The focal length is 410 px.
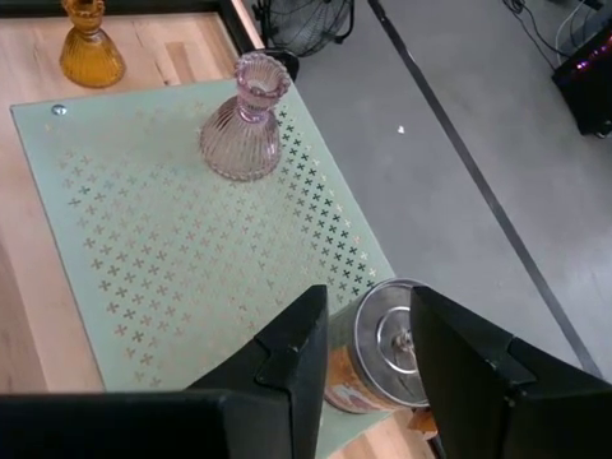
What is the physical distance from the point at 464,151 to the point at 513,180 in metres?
0.29

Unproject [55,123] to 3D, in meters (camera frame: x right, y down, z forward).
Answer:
(-0.185, -0.079, 0.318)

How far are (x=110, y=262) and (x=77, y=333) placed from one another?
0.513 feet

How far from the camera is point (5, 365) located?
37.5 cm

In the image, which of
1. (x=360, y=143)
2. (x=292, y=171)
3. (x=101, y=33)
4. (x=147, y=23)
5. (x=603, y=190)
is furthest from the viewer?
(x=603, y=190)

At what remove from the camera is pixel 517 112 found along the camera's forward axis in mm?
2194

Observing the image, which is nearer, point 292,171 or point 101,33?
point 292,171

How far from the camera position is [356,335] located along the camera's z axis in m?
0.23

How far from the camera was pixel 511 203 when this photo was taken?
1.89 meters

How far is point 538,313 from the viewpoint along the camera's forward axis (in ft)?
5.49

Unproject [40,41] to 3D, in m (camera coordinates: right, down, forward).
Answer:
(-0.314, -0.223, 0.511)

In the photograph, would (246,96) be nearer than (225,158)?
Yes

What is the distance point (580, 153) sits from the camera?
222.9 centimetres

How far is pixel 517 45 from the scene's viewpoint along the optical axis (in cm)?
247.6

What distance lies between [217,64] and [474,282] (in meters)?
1.41

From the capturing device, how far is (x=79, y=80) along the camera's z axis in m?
0.50

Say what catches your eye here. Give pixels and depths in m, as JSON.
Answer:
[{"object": "pale green perforated stand", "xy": [139, 230], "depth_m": 0.306}, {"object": "silvery metal cup-shaped holder", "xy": [383, 343], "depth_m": 0.236}]

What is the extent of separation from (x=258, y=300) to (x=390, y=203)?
4.670ft
